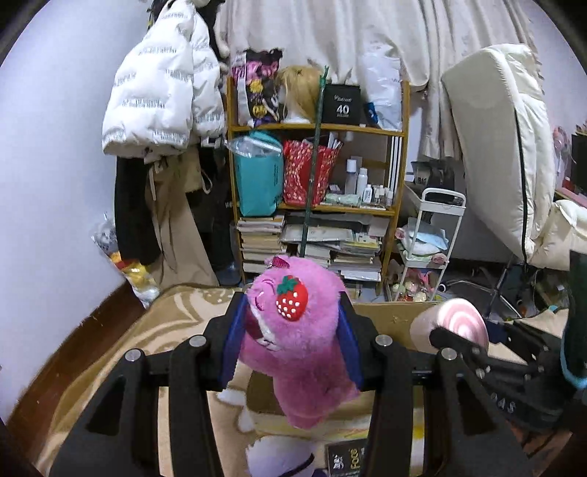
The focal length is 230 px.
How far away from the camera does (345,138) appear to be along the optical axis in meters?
1.019

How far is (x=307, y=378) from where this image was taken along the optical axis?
0.104 metres

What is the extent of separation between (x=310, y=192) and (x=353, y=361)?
0.750 meters

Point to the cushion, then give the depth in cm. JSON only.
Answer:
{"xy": [459, 319], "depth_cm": 13.9}

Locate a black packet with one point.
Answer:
[349,459]

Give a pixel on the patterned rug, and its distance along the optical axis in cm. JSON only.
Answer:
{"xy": [154, 330], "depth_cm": 35.0}

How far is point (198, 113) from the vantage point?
0.644 m

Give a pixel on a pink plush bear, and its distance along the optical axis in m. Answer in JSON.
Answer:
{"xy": [294, 330], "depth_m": 0.099}

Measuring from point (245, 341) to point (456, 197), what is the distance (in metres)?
0.835

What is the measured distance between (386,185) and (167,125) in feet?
3.133

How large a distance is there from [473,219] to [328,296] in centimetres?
139.4

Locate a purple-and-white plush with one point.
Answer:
(279, 455)

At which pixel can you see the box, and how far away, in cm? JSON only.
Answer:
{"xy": [389, 316], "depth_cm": 26.7}

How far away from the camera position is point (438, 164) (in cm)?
65.7

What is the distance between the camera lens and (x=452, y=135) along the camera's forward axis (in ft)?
2.452

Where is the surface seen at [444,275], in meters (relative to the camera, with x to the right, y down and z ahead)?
(0.912, 0.215, 1.101)

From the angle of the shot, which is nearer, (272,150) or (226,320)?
(226,320)

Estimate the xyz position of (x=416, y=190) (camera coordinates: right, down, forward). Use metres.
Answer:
(0.467, -0.179, 0.730)

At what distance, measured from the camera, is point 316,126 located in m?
0.730

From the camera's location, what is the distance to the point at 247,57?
0.607m

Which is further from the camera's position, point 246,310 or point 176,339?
point 176,339

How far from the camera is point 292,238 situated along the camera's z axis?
0.972m

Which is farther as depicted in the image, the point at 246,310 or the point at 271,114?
the point at 271,114
